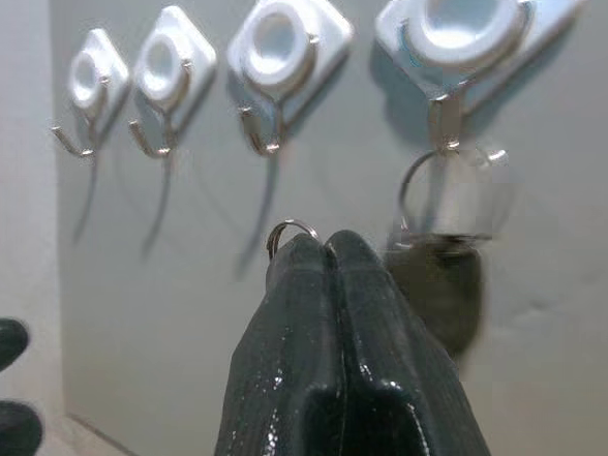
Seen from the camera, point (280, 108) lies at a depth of sixteen centimetres.
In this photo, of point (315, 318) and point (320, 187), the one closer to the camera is point (315, 318).
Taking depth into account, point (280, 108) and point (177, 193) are eight centimetres apart.
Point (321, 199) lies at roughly sixteen centimetres from the camera.
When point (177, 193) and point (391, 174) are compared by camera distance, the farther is point (177, 193).
